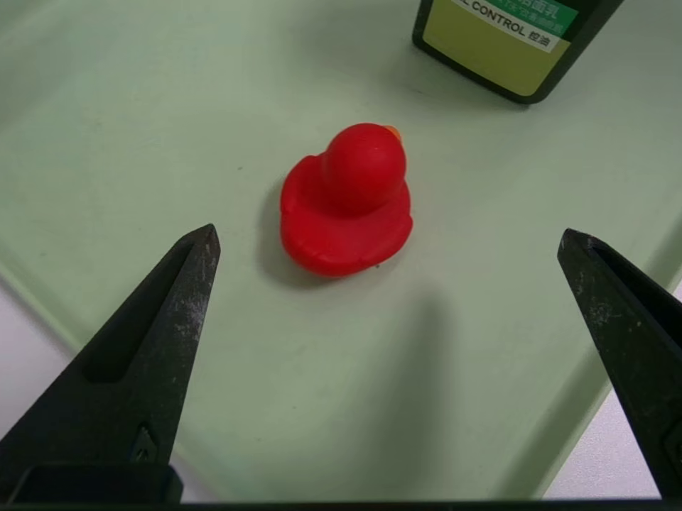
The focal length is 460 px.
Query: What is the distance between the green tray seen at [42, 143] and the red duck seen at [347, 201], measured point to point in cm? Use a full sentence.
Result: The distance separating the green tray seen at [42, 143] and the red duck seen at [347, 201] is roughly 12.0 cm.
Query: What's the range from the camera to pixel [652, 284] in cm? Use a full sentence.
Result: The distance between the lens and pixel [652, 284] is 9.1 cm.
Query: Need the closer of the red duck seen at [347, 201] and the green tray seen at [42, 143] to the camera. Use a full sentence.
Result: Between the red duck seen at [347, 201] and the green tray seen at [42, 143], the one closer to the camera is the red duck.
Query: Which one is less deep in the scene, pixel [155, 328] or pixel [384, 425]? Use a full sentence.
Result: When pixel [155, 328] and pixel [384, 425] are compared by distance to the camera, the closer is pixel [155, 328].
